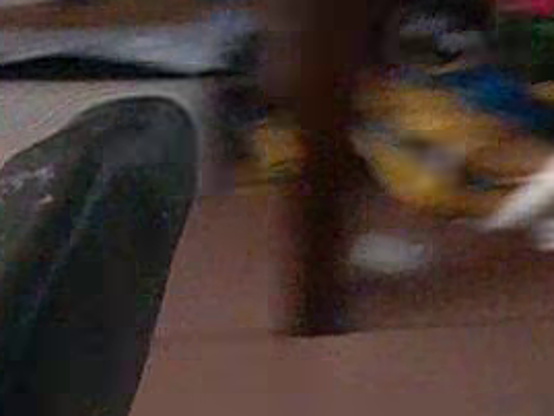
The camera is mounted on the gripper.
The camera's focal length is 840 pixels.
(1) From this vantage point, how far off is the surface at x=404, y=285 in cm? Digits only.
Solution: 100
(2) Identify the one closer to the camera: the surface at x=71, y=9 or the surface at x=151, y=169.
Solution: surface at x=151, y=169
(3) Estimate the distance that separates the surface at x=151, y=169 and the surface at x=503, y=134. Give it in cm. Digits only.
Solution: 85
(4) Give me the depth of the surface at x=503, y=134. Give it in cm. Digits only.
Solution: 90
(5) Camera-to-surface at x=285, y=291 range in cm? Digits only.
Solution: 100
